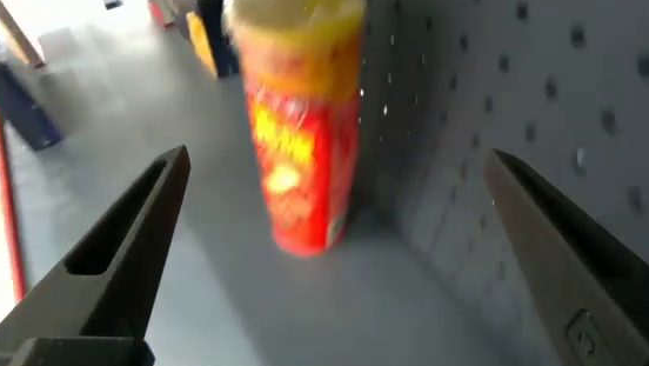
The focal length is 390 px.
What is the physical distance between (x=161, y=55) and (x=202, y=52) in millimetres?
88

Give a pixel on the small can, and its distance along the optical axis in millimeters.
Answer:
[296,125], 218 millimeters

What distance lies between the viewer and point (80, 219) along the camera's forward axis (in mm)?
356

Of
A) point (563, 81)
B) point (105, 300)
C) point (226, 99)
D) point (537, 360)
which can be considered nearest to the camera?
point (105, 300)

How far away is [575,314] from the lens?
82 millimetres

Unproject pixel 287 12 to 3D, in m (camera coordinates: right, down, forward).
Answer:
(-0.019, -0.087, 0.191)

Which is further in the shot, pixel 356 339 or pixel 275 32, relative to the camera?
pixel 356 339

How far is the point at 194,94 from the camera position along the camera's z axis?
18.53 inches

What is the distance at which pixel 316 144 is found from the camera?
230 millimetres

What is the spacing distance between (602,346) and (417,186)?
220 mm

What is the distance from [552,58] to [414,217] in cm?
16.8

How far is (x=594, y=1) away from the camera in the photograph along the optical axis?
14.8cm

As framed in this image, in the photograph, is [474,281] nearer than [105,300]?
No

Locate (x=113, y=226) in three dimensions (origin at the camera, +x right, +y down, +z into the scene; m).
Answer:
(-0.048, 0.010, 0.086)

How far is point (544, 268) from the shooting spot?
0.306ft

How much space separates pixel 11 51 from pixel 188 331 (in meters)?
0.37

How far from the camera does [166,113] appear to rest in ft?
1.48

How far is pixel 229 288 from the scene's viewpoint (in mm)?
316
